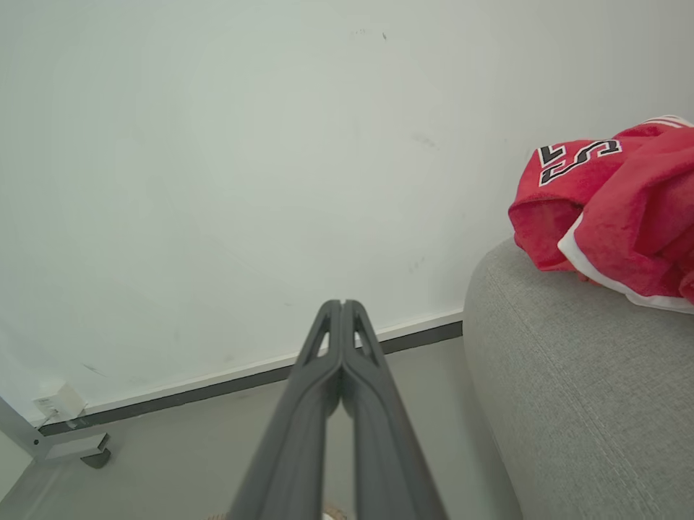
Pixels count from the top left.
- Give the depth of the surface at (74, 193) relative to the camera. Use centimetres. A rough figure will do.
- Approximately 65 centimetres.
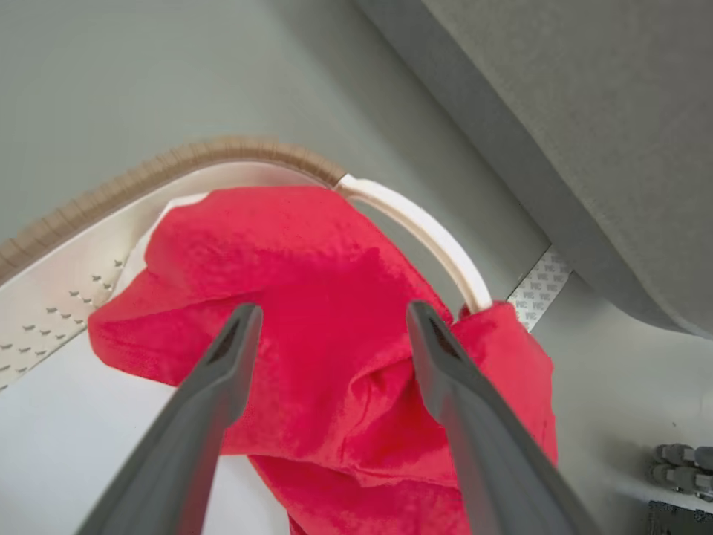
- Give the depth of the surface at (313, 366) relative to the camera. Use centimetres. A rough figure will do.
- Approximately 15 centimetres.
